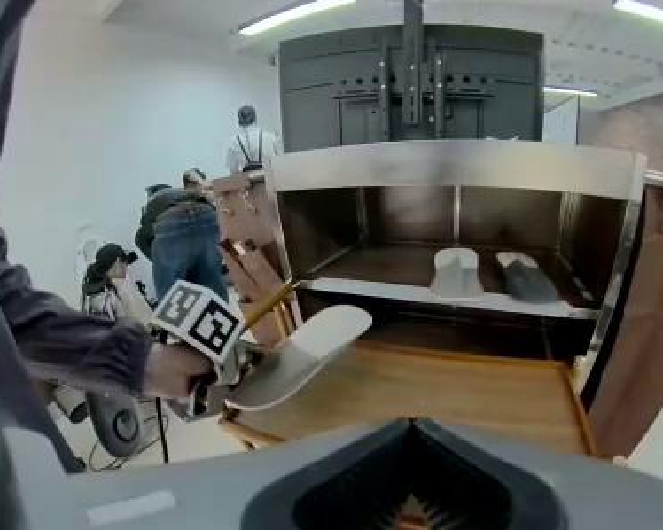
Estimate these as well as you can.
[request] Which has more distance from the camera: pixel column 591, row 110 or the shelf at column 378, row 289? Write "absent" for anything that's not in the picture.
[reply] pixel column 591, row 110
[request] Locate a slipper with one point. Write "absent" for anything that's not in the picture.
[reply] column 284, row 353
